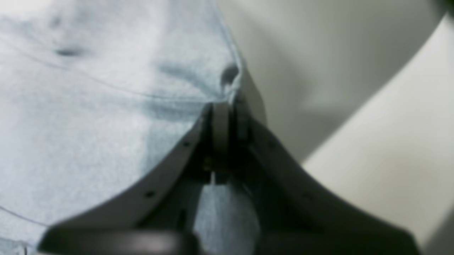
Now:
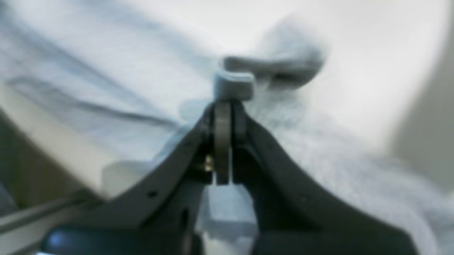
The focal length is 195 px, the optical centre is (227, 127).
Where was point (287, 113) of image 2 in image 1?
[44, 222]
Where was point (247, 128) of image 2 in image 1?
on the gripper
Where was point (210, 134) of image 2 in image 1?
on the gripper
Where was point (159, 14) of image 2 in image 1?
out of view
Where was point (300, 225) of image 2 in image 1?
on the gripper
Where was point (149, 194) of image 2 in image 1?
on the gripper
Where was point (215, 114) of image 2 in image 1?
on the gripper
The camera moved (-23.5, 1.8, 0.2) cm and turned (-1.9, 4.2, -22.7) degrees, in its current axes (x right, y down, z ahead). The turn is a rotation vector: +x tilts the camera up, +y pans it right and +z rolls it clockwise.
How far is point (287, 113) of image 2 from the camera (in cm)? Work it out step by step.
Same point in image 1: (44, 222)
Lens distortion: small
Without the rotation = (44, 222) rotated by (1.9, -4.2, 22.7) degrees = (-6, 136)
Disparity in x = -6 - 287 = -293 px
Pixels from centre = -6 - 227 = -233 px
Depth = (focal length * move right - pixels from centre * move ahead) / disparity = (195 * (-23.5) - (-233) * 0.2) / (-293) = (-4582.5 - (-46.6)) / (-293) = -4535.9 / (-293) = 15.5 cm
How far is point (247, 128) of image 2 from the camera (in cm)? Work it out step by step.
Same point in image 1: it moves with the camera, so can't triangulate
Depth by eye ≈ 9.3 cm
